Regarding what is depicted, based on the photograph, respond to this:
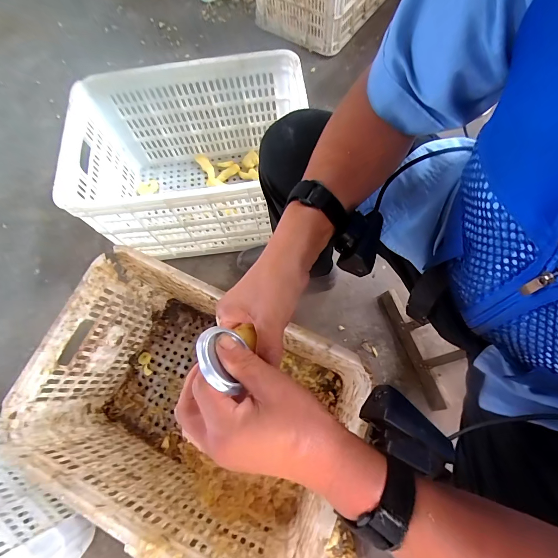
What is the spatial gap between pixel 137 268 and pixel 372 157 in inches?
19.54

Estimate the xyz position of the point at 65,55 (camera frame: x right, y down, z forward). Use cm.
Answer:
(-75.2, -78.6, 108.9)

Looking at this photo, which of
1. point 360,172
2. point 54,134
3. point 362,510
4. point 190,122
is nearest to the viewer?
point 362,510

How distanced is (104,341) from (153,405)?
0.681 feet

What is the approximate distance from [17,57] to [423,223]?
1.43m

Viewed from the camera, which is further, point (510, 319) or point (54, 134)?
point (54, 134)

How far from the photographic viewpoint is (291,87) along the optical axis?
0.76 meters

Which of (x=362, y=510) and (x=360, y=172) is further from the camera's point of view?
(x=360, y=172)

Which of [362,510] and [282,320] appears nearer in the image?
[362,510]

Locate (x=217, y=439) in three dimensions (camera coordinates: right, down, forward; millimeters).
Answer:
(-41, 107, 207)

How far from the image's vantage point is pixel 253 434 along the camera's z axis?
20.9 centimetres

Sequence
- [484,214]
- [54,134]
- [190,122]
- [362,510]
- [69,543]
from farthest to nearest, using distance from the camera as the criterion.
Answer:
[54,134], [190,122], [69,543], [484,214], [362,510]

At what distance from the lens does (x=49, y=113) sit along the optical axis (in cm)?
101.2

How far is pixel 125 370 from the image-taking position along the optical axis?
0.74 metres

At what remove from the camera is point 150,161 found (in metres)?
0.92

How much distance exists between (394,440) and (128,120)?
0.91 m

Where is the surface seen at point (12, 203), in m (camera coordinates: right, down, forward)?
(-0.797, -0.227, 0.925)

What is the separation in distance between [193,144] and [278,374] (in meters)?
0.84

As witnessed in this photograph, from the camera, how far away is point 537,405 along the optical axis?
313mm

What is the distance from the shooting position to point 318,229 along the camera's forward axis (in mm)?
300

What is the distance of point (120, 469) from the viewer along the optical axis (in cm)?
55.3

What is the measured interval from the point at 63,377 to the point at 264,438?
0.52 m

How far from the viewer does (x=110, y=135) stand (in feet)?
2.69
